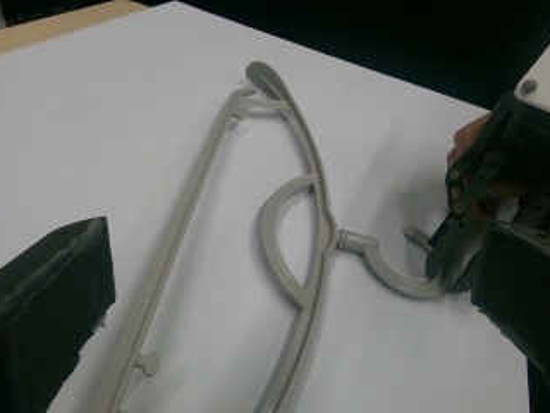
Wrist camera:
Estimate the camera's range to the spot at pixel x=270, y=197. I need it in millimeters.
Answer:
286 mm
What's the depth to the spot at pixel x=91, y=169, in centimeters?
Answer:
27.7 cm
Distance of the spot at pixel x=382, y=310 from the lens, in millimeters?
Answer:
235 mm
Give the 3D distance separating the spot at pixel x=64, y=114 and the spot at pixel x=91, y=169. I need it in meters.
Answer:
0.082 m
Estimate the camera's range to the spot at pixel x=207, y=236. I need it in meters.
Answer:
0.251 m
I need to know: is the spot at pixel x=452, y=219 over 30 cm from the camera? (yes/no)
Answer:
no
